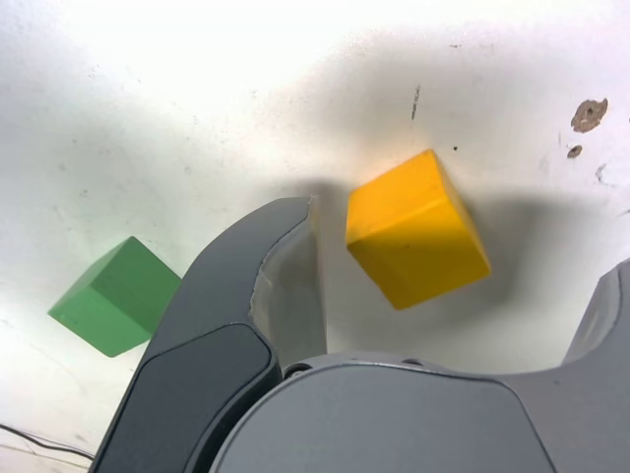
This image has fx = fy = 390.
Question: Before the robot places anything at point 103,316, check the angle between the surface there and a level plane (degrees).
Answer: 2 deg

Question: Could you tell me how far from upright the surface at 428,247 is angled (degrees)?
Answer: 89 deg

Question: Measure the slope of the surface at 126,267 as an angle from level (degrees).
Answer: 88 deg

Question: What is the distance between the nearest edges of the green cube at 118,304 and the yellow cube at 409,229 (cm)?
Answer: 10.9 cm

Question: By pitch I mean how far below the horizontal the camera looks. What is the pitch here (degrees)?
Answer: 54 deg

